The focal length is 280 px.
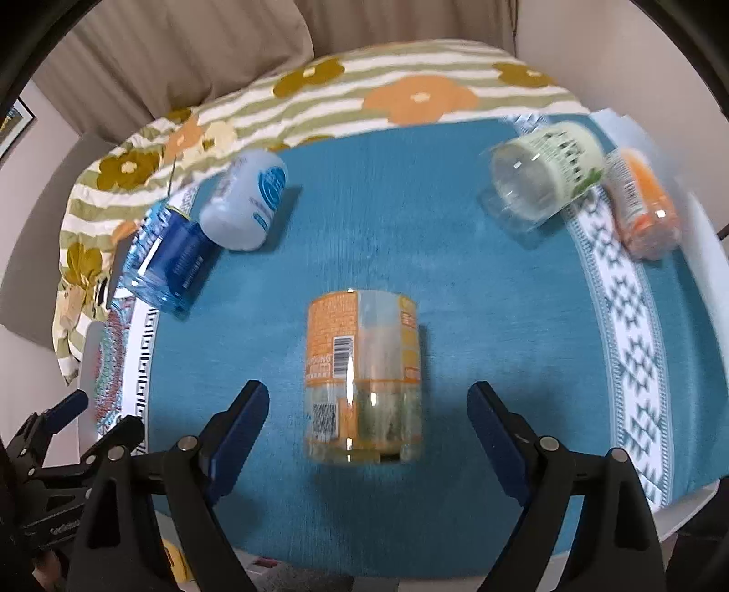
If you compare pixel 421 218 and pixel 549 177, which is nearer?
pixel 549 177

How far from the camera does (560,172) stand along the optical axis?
132 mm

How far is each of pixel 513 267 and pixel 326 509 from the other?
206 millimetres

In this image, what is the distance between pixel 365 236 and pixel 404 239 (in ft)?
0.098

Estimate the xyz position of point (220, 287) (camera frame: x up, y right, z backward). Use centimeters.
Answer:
(2.1, -12.9, -22.6)

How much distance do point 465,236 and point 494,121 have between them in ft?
0.581

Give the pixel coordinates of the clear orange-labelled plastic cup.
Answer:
(361, 378)

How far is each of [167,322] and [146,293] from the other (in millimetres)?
48

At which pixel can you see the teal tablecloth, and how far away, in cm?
[410, 255], 19.5 cm

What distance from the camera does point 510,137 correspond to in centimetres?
21.9

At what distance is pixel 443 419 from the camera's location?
153 mm

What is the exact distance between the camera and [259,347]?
19.7 cm

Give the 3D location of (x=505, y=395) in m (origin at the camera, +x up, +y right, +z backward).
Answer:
(-0.052, 0.085, -0.149)

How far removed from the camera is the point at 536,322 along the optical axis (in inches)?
6.26

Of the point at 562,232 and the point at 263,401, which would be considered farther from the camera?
the point at 562,232

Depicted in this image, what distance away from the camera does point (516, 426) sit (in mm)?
78

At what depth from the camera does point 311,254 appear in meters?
0.213

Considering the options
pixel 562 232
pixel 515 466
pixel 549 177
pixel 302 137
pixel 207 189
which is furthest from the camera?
pixel 302 137

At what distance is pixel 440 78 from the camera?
22.06 inches
